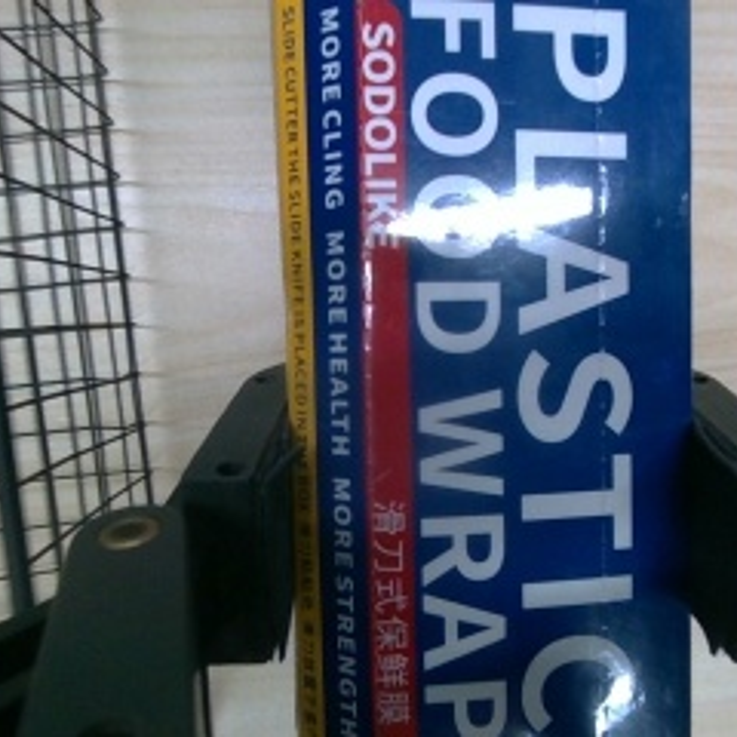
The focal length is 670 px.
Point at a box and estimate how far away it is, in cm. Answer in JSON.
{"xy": [483, 118], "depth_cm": 7.7}
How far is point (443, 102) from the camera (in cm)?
7.6
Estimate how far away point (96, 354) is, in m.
0.179
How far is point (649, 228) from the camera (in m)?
0.080
